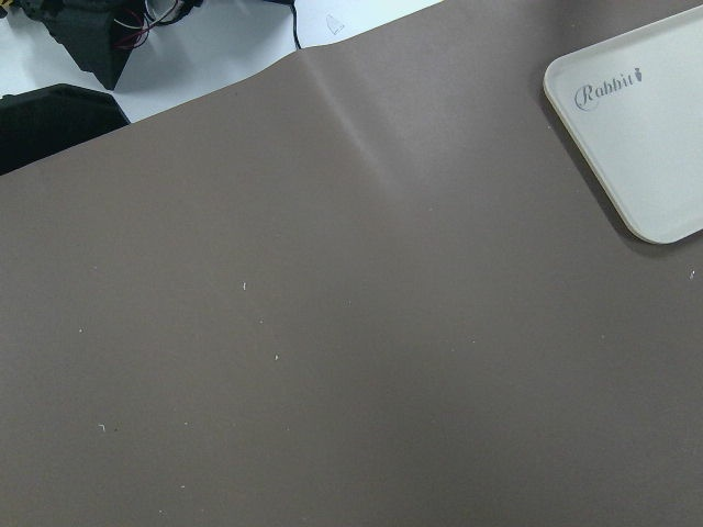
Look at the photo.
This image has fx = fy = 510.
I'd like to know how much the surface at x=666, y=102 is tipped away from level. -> 1 degree.
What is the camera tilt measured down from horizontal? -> 73 degrees.
